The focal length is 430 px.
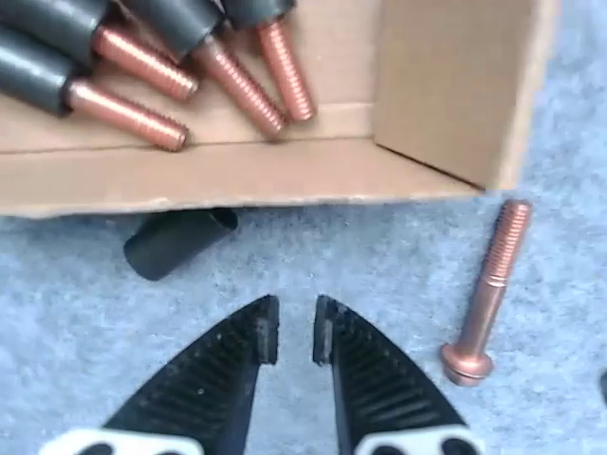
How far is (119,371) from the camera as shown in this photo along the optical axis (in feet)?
0.584

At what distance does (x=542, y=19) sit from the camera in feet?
0.229

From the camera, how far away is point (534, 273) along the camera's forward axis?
158 millimetres

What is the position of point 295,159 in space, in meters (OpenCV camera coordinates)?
(-0.005, -0.019, 0.116)

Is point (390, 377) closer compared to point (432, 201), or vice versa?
point (390, 377)

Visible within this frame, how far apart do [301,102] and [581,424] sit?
0.195 meters

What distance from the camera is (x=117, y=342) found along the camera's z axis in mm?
171

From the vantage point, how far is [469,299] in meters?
0.163

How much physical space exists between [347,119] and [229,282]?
73 millimetres

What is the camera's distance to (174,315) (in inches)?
6.50

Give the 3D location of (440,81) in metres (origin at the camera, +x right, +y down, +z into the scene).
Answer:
(0.029, -0.034, 0.099)

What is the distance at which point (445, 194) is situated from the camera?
0.300 feet

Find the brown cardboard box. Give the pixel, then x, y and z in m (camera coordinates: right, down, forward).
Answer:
(446, 85), at (0.030, -0.032, 0.097)

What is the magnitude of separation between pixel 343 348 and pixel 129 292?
0.094 meters

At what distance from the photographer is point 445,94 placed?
98 millimetres

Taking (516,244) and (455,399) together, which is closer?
(516,244)

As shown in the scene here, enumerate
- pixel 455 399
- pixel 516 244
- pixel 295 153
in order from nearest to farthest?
1. pixel 295 153
2. pixel 516 244
3. pixel 455 399

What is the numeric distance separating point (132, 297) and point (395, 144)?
0.366ft
